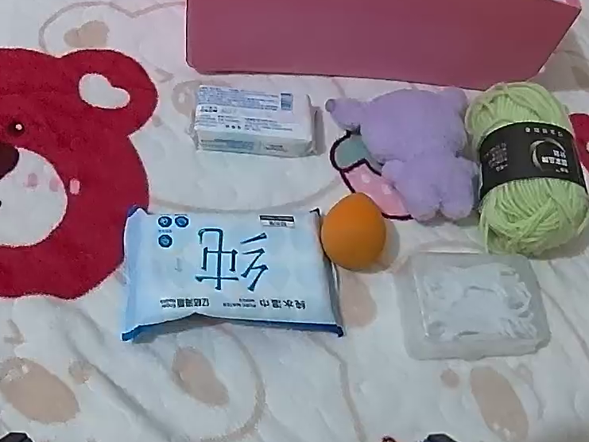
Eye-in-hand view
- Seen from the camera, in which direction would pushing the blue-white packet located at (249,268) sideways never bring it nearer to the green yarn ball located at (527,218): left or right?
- left
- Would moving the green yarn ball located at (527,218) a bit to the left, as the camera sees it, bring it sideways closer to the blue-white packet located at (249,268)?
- yes
